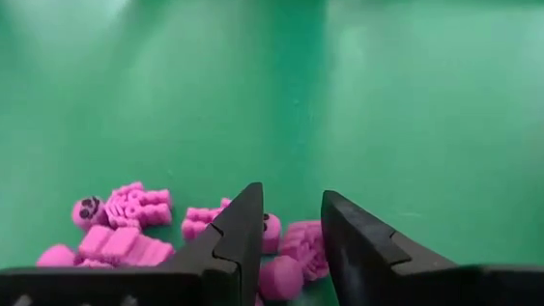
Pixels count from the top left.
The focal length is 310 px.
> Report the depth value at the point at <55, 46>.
193 millimeters
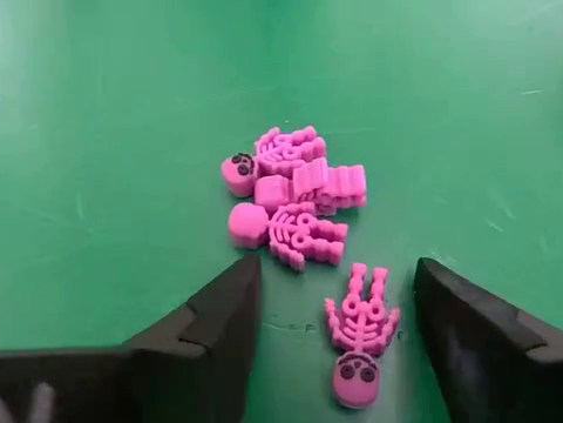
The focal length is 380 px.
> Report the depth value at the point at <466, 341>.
75 millimeters
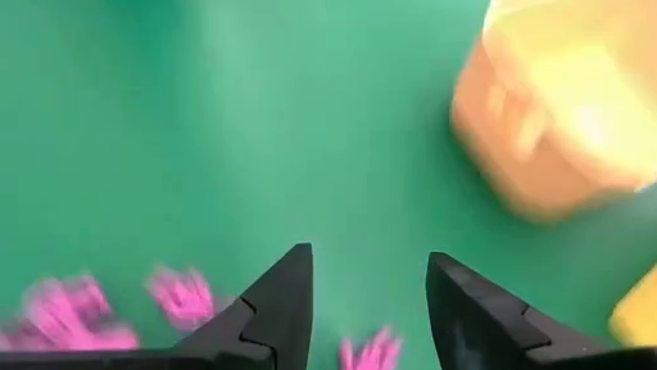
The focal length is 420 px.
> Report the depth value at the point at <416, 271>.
187 millimeters
